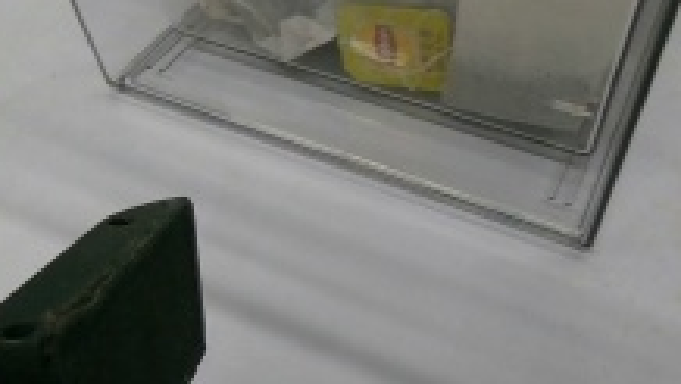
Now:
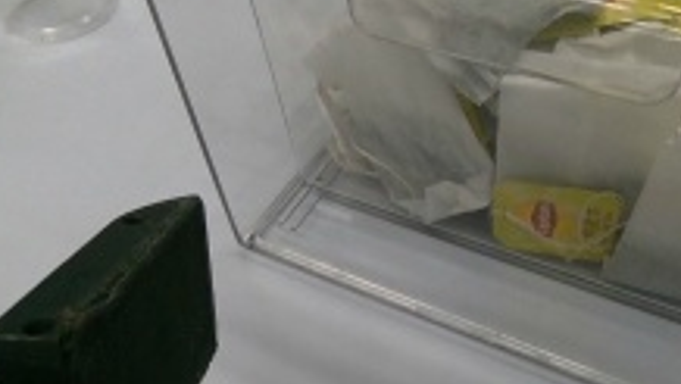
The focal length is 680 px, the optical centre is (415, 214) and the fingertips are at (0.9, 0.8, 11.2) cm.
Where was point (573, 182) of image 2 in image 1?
[404, 3]
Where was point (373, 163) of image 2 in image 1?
[234, 4]
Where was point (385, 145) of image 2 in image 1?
out of view
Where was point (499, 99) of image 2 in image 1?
out of view
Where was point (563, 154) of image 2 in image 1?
out of view
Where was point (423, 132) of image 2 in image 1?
out of view
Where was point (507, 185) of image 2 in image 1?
[348, 10]
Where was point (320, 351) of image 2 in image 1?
[181, 172]
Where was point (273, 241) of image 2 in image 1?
[142, 83]
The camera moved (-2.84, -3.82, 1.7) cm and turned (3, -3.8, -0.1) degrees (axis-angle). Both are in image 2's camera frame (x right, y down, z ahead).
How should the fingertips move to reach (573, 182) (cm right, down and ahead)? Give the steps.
In image 1: (404, 3)
Lens distortion: small
Corrected for the turn = (404, 3) rotated by (-3, 3.8, 0.1) degrees = (449, 41)
Shift in y = 41 - 182 = -141 px
Pixels from centre = 41 - 214 = -173 px
Depth = (focal length × move down - pixels from centre × move ahead) / shift = (680 × (-3.82) - (-173) × 1.7) / (-141) = (-2597.6 - (-294.1)) / (-141) = -2303.5 / (-141) = 16.3 cm
Right of the camera = (x - centre x) × depth / focal length = (573 - 415) × 16.3 / 680 = 3.8 cm
Down from the camera = (y - centre y) × depth / focal length = (182 - 214) × 16.3 / 680 = -0.8 cm
From the fingertips = (right, down, depth) - fingertips = (3.8, -0.8, 16.3) - (0.9, 0.8, 11.2) = (2.9, -1.6, 5.1) cm
Between the fingers? no
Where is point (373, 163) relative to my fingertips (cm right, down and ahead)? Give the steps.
In image 1: (234, 4)
Lens distortion: small
Corrected for the turn = (234, 4) rotated by (-3, 3.8, 0.1) degrees = (284, 45)
Shift in y = 45 - 163 = -118 px
Pixels from centre = 45 - 214 = -169 px
Depth = (focal length × move down - pixels from centre × move ahead) / shift = (680 × (-3.82) - (-169) × 1.7) / (-118) = (-2597.6 - (-287.3)) / (-118) = -2310.3 / (-118) = 19.6 cm
Right of the camera = (x - centre x) × depth / focal length = (373 - 415) × 19.6 / 680 = -1.2 cm
Down from the camera = (y - centre y) × depth / focal length = (163 - 214) × 19.6 / 680 = -1.5 cm
From the fingertips = (right, down, depth) - fingertips = (-1.2, -1.5, 19.6) - (0.9, 0.8, 11.2) = (-2.1, -2.3, 8.4) cm
Between the fingers? no
